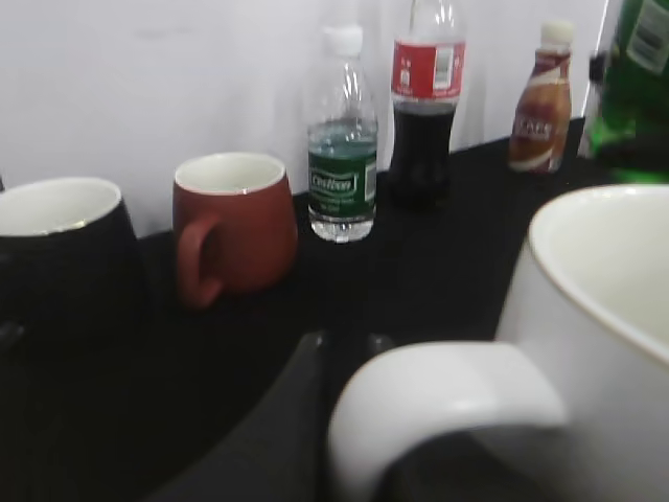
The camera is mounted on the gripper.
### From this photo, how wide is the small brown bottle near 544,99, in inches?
About 1.8 in.

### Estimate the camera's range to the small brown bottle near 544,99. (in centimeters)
About 51.1 cm.

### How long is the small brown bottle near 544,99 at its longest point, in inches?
About 5.7 in.

